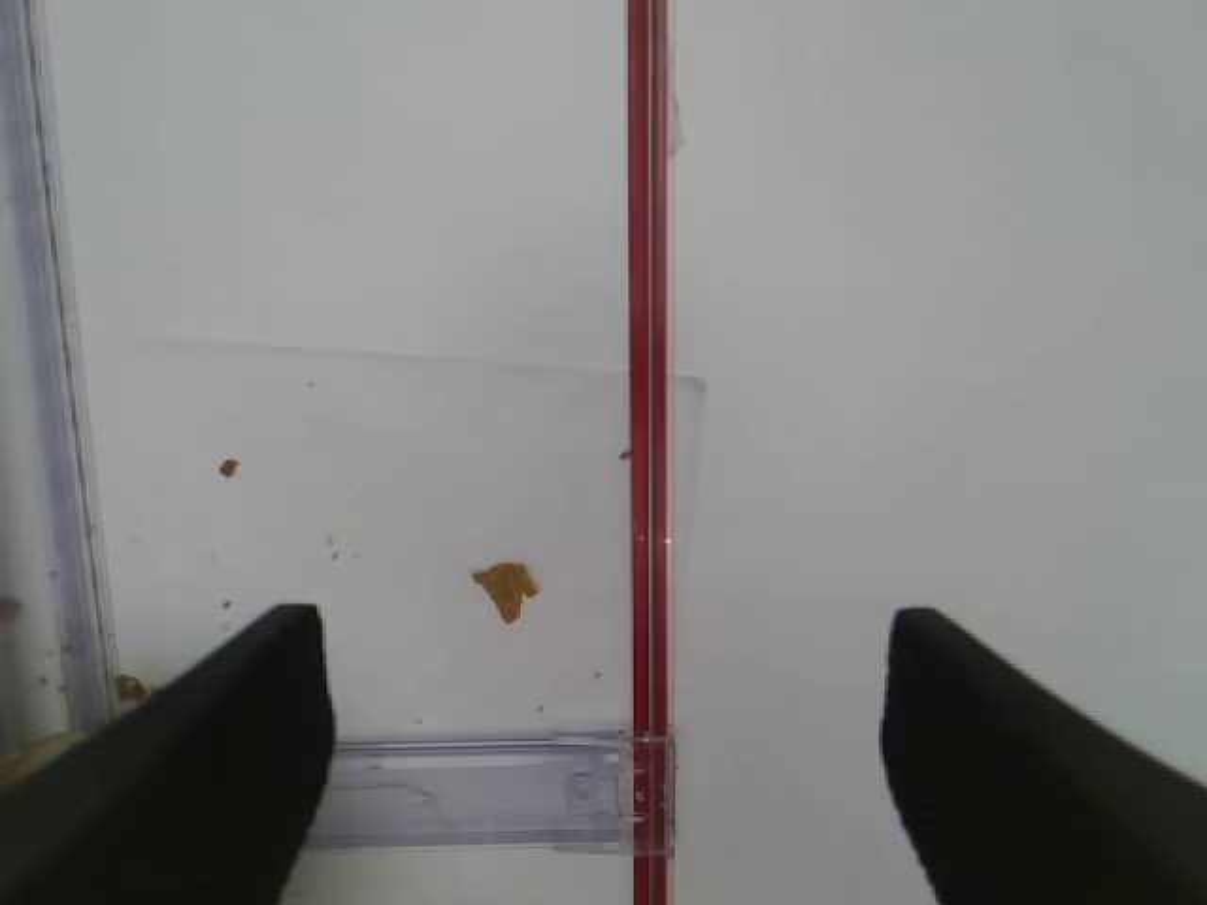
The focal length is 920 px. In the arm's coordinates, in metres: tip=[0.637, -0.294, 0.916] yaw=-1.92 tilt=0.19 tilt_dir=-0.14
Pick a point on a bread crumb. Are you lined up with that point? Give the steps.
Bread crumb: at (504, 589)
Going straight down, the gripper lands at: (624, 442)
Offset right in the image: about -0.034 m
Offset up in the image: about -0.044 m
Image right, in the arm's axes = (cos(yaw), sin(yaw)) = (cos(-1.92), sin(-1.92)) = (-0.342, -0.940)
Image up, in the arm's axes = (-sin(yaw), cos(yaw)) = (0.940, -0.342)
Move = offset right * image right + offset up * image up = -0.034 * (-0.342, -0.940) + (-0.044) * (0.940, -0.342) = (-0.030, 0.047) m
Target = tip + move = (0.637, -0.294) + (-0.030, 0.047) = (0.607, -0.247) m
Length of the move = sqrt((-0.030)^2 + 0.047^2) = 0.056 m
Lined up (within 0.02 m)? 0.056 >= 0.02, so no
